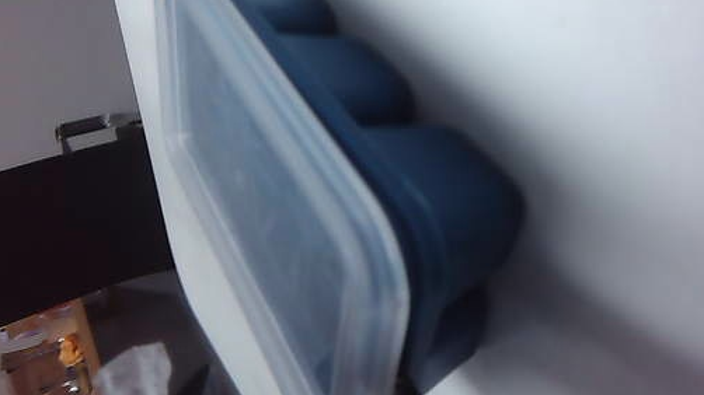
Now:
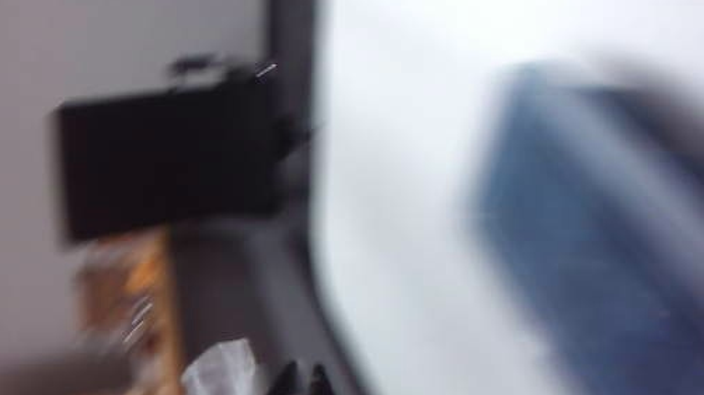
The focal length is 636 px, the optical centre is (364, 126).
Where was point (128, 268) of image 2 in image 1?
[51, 350]
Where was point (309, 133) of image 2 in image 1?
hidden
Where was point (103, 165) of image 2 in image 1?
out of view
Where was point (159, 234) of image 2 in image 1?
[76, 306]
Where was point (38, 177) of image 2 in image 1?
out of view
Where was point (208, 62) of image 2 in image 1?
[101, 116]
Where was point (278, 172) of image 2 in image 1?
hidden
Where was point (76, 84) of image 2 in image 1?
out of view
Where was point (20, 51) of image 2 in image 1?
out of view
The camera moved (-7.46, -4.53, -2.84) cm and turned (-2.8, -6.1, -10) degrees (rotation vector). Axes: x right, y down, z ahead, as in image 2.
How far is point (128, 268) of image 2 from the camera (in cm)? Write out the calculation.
Match in image 1: (51, 350)
Lens distortion: small
With the camera's turn undone = (51, 350) rotated by (2.8, 6.1, 10) degrees = (106, 258)
Shift in x = 106 − 128 = -22 px
Pixels from centre = 106 − 364 = -258 px
Depth = (focal length × move right − pixels from centre × move ahead) / shift = (636 × (-7.46) − (-258) × (-2.84)) / (-22) = (-4744.56 − 732.72) / (-22) = -5477.28 / (-22) = 249.0 cm
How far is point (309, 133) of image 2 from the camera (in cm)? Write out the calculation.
Match in image 1: hidden, so can't triangulate
Estimated depth ≈ 234.6 cm
